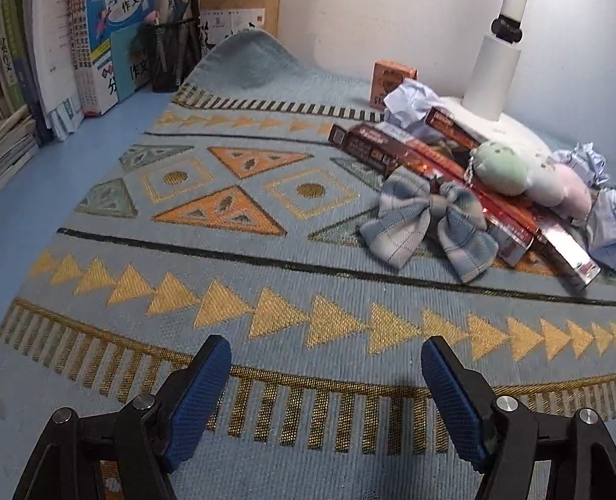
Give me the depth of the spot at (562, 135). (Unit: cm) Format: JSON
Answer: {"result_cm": 34.5}
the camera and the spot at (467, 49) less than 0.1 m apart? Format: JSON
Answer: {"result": false}
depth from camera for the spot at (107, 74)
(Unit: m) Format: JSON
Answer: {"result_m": 0.279}
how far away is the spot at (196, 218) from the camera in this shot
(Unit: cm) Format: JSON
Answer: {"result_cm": 18.2}
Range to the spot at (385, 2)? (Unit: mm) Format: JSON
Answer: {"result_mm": 288}
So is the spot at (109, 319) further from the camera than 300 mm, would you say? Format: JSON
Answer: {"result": false}
